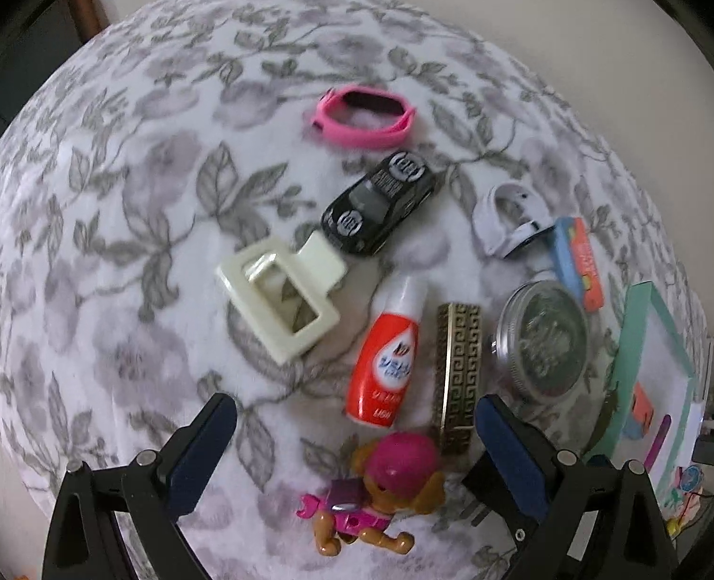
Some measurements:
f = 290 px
As the crow flies, the floral bedspread located at column 117, row 234 to the spot at pixel column 508, row 468 is twenty-three centimetres.
Checking the spot at pixel column 508, row 468 against the floral bedspread located at column 117, row 234, the one with less depth is the spot at pixel column 508, row 468.
Relative to the camera, the spot at pixel column 168, row 519 sits at a depth of four centimetres.
The camera depth at the spot at pixel column 364, row 132 is sixteen centimetres.
